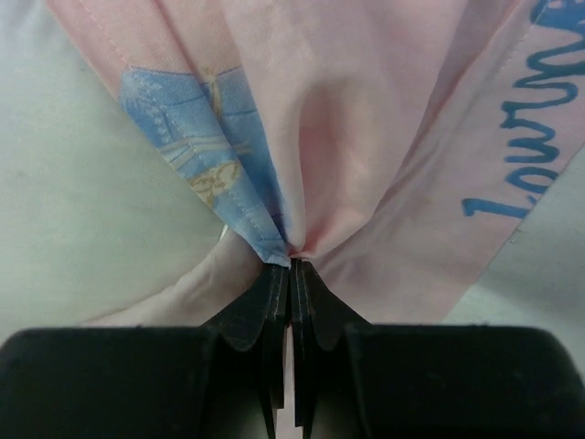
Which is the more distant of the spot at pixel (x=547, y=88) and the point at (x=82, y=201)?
point at (x=82, y=201)

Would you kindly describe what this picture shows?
Two dark gripper fingers are closed on a bunched pink cloth that has a blue printed design and blue script-like lettering, with a pale surface behind it.

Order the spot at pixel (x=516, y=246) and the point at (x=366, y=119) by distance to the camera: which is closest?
point at (x=366, y=119)

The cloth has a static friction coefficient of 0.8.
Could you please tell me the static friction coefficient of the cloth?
It is 0.8.

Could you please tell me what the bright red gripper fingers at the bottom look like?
The gripper fingers are actually black, not bright red, and they taper towards their tips.

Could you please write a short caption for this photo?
A gripper pinches a pink cloth with blue printing above a pale surface.

